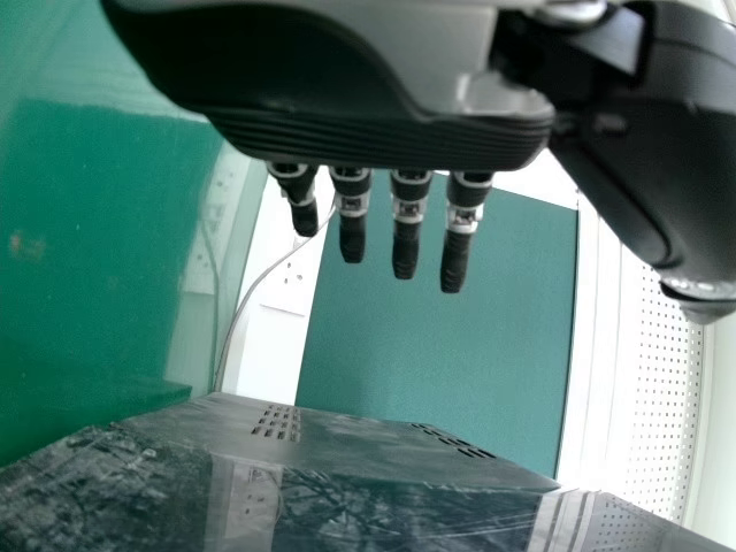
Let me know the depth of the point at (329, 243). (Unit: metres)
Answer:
It's about 0.650 metres away.
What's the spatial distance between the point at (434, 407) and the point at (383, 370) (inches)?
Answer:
Somewhere around 3.8 inches.
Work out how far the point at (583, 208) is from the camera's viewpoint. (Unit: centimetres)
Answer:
I'd estimate 76.0 centimetres.
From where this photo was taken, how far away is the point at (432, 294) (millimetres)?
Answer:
Somewhere near 666 millimetres.
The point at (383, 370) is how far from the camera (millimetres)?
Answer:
The point at (383, 370) sits about 632 millimetres away.
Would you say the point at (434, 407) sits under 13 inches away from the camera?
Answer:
no
